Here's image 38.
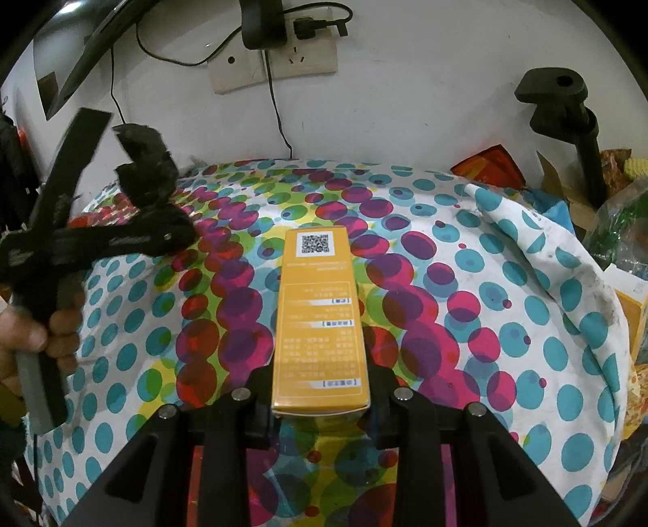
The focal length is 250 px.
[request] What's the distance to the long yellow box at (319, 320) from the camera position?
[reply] 8.4 cm.
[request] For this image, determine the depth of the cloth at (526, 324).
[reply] 11.8 cm.
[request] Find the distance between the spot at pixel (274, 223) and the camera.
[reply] 21.5 cm.
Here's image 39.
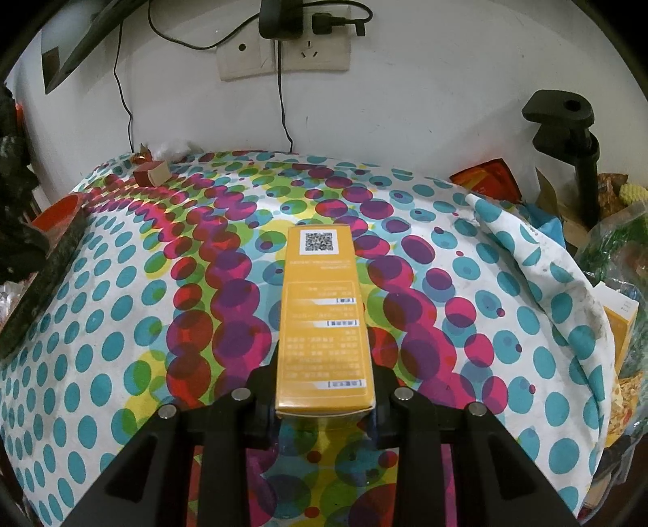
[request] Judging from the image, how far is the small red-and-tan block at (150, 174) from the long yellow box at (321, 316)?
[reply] 32.7 cm.
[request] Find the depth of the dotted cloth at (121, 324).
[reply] 14.0 cm.
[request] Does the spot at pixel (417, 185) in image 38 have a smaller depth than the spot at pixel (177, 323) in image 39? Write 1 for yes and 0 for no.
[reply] 0
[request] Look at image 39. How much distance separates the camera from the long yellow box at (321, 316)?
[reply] 8.6 cm.
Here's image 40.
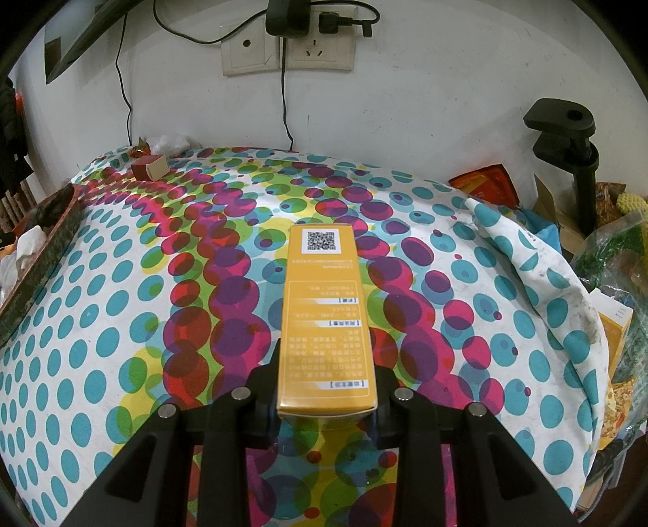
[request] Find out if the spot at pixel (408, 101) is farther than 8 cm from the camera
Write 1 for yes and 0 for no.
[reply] 1
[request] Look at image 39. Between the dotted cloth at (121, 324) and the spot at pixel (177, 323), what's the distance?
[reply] 5.5 cm.
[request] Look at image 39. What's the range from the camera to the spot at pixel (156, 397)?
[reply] 11.0 cm.
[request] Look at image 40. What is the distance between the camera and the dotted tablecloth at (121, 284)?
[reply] 15.6 cm.
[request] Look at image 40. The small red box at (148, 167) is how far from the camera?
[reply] 24.9 cm.
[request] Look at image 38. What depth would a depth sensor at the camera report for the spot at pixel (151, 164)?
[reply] 15.8 cm.
